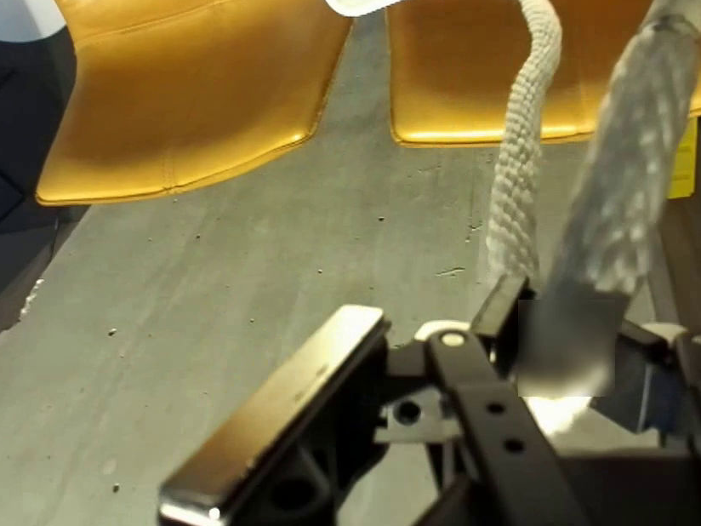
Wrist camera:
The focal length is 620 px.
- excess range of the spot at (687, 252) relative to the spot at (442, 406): 108 cm
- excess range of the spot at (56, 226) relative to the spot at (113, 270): 149 cm
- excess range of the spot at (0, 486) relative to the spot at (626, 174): 46 cm
